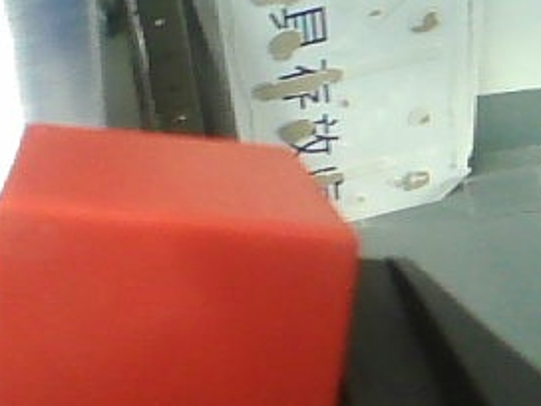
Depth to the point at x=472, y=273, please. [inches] 53.6 in
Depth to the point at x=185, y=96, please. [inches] 43.5 in
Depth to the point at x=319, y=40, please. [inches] 46.7 in
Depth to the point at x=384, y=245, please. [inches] 55.4 in
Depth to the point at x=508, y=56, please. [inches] 51.4 in
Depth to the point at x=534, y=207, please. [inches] 55.9 in
